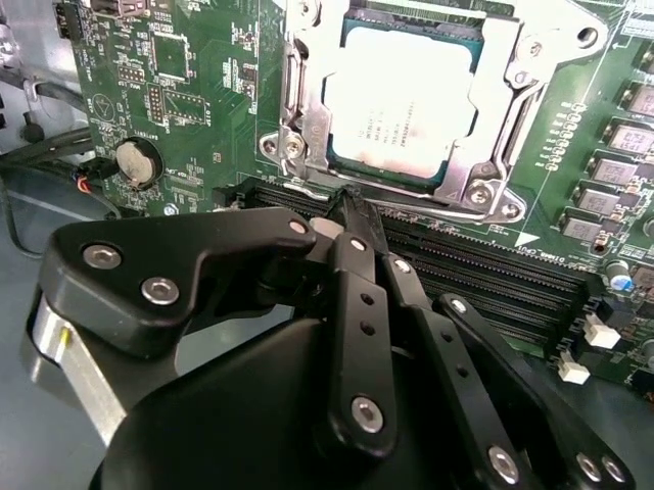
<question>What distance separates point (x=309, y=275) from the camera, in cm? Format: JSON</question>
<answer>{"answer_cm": 11.4}</answer>
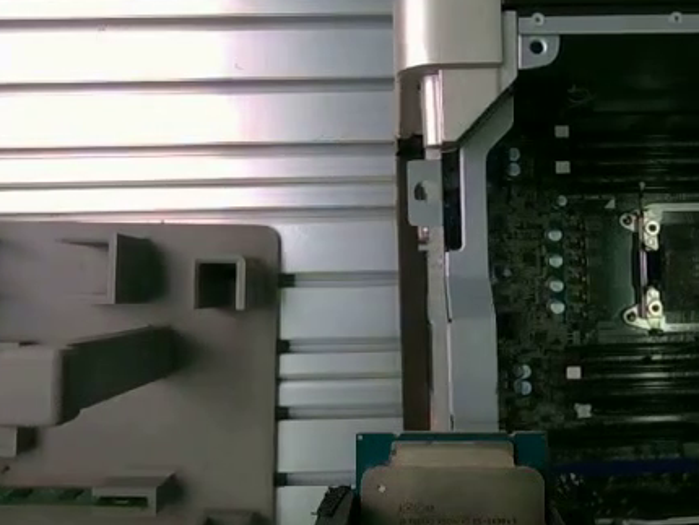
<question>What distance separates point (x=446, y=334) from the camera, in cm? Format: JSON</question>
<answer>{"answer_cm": 22.5}</answer>
